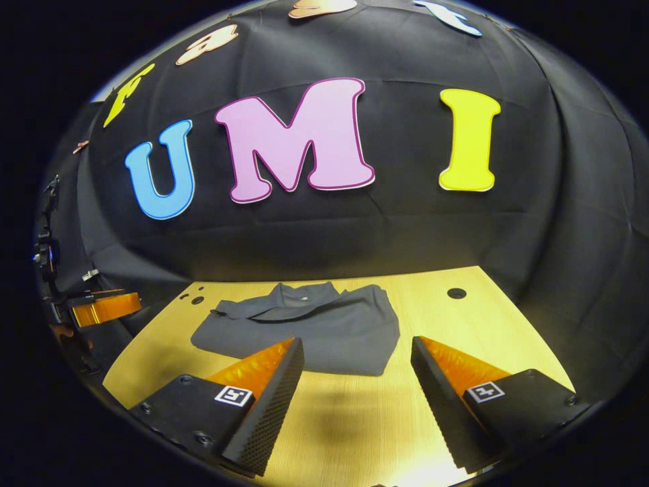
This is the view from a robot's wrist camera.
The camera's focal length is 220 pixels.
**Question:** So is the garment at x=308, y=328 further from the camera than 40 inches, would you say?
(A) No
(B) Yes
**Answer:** A

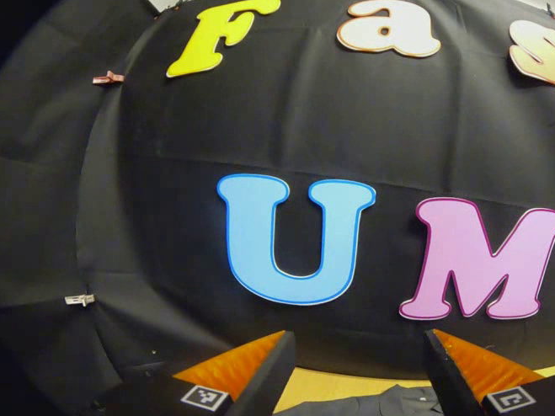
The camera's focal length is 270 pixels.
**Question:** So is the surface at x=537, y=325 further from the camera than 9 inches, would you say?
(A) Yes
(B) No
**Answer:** A

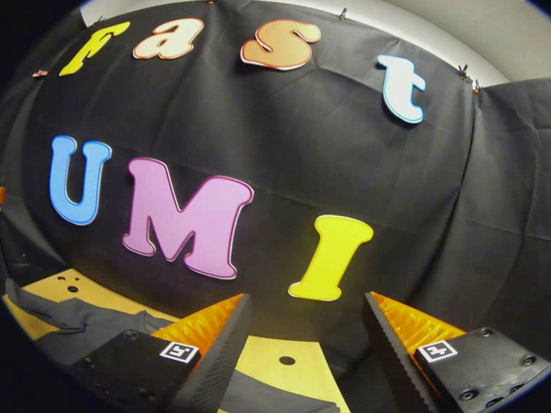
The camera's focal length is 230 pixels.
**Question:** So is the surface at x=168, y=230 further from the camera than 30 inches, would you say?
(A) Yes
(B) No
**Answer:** B

